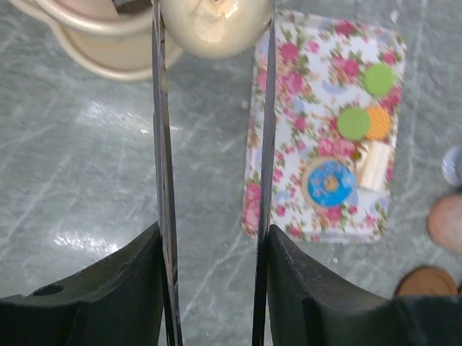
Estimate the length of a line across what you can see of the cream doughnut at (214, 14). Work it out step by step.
True size ≈ 5.6 cm
Opposite edges: (163, 18), (270, 18)
Size in the image = 270 − 163 = 107 px
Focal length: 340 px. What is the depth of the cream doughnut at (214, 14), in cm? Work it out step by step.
Depth = focal length × true size ÷ size in the image = 340 × 5.6 ÷ 107 = 17.8 cm
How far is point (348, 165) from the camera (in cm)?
47.9
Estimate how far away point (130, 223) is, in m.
0.431
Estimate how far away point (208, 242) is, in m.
0.454
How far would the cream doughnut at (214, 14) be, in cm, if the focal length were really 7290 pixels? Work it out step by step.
Depth = focal length × true size ÷ size in the image = 7290 × 5.6 ÷ 107 = 381.5 cm
